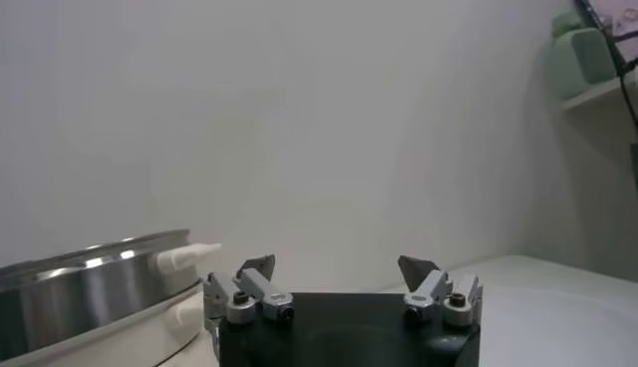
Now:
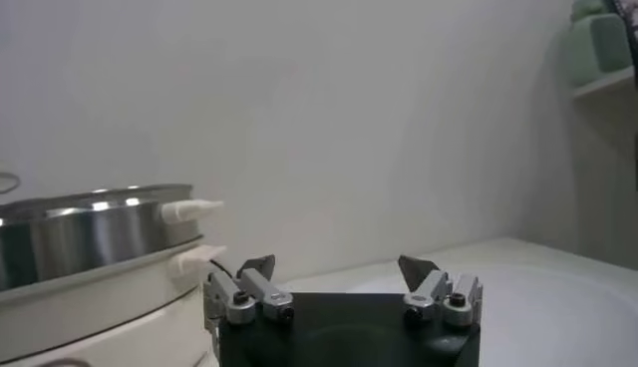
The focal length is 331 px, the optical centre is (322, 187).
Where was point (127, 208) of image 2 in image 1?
[121, 262]
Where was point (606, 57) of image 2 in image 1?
[591, 69]
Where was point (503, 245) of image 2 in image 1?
[509, 263]
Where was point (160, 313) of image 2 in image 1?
out of view
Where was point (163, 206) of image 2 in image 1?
[159, 256]
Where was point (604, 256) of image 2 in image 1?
[612, 266]
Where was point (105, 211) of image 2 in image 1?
[98, 268]
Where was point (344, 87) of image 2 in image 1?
[336, 114]
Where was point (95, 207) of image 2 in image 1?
[88, 265]
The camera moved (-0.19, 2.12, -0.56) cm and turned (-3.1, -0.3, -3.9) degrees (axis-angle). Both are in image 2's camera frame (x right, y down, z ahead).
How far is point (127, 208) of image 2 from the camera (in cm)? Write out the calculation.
Match in image 1: (121, 262)
Lens distortion: small
Corrected for the turn = (121, 262) rotated by (3.1, 0.3, 3.9) degrees = (121, 230)
Shift in y = 230 - 208 = 22 px
Pixels from centre = 230 - 187 = 43 px
Depth = (focal length × move down - pixels from centre × move ahead) / shift = (331 × 2.12 - 43 × (-0.56)) / 22 = (701.72 - (-24.08)) / 22 = 725.8 / 22 = 33.0 cm
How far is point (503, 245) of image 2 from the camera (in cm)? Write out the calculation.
Match in image 1: (509, 263)
Lens distortion: small
Corrected for the turn = (509, 263) rotated by (3.1, 0.3, 3.9) degrees = (504, 257)
Shift in y = 257 - 245 = 12 px
Pixels from centre = 257 - 187 = 70 px
Depth = (focal length × move down - pixels from centre × move ahead) / shift = (331 × 2.12 - 70 × (-0.56)) / 12 = (701.72 - (-39.2)) / 12 = 740.92 / 12 = 61.7 cm
